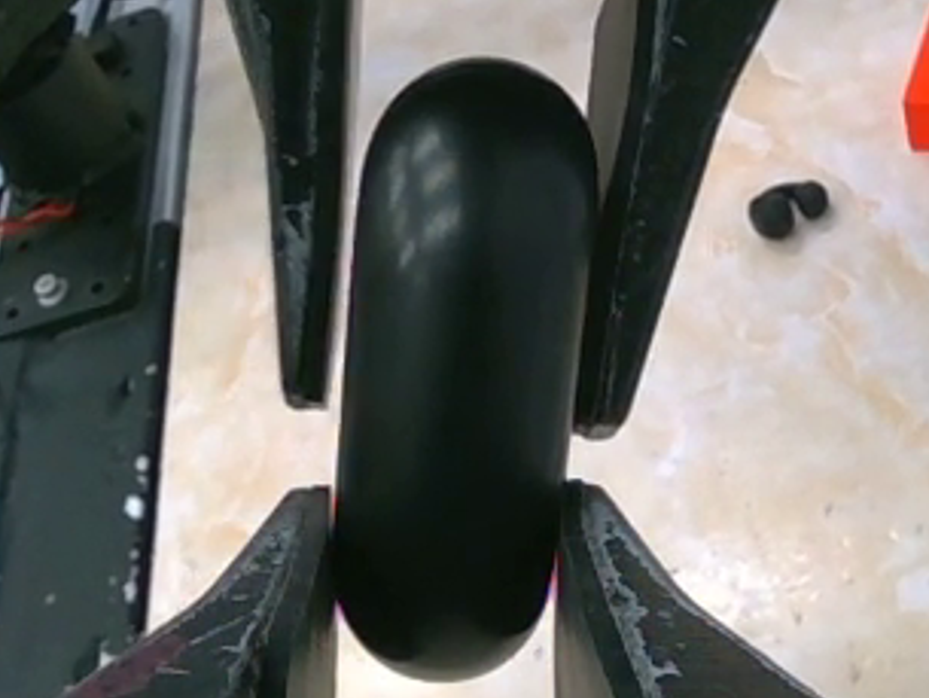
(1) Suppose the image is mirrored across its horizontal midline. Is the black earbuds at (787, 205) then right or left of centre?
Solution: Right
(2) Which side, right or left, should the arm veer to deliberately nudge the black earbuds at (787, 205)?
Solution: Right
